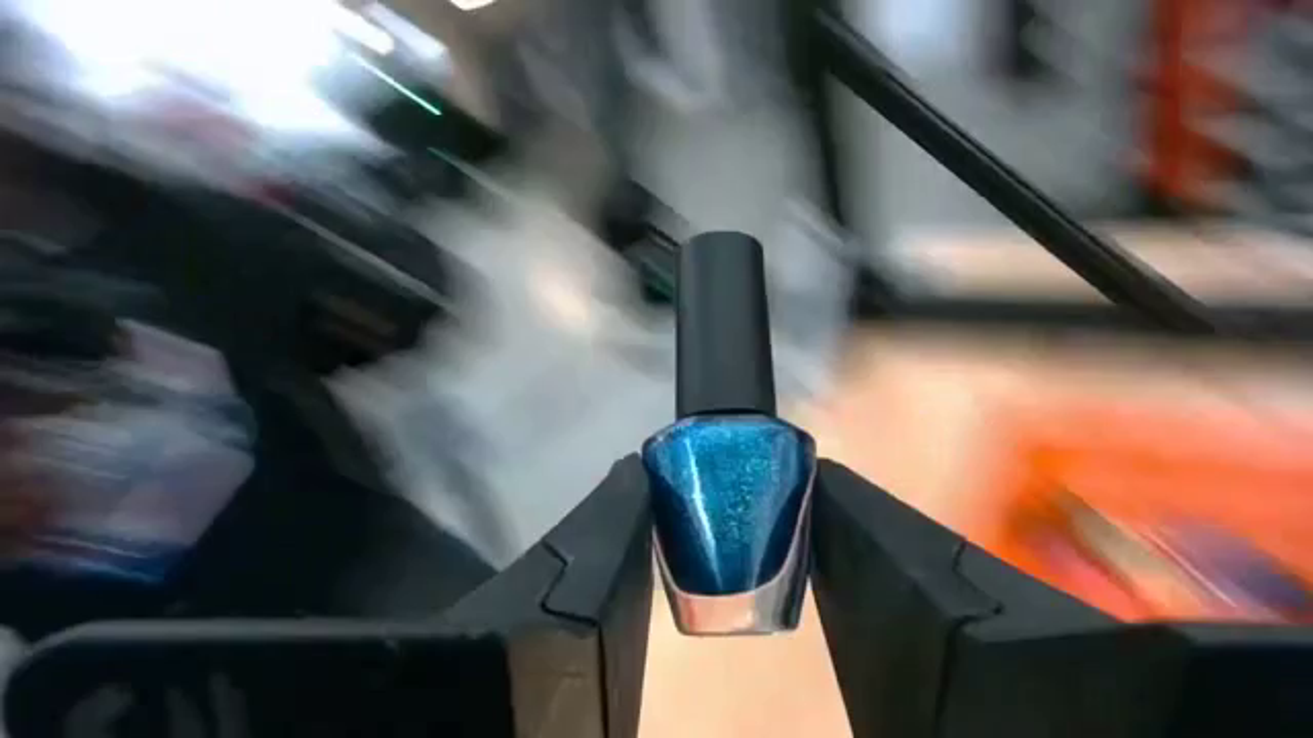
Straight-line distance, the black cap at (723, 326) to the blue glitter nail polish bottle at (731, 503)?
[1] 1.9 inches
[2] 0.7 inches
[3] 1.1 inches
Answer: 3
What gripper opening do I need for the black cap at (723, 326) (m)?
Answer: 0.015 meters
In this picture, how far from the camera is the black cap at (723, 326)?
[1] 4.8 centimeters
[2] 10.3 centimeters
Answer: 2
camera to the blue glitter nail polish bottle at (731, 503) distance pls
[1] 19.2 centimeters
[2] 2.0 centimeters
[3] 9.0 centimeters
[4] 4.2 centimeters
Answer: 3
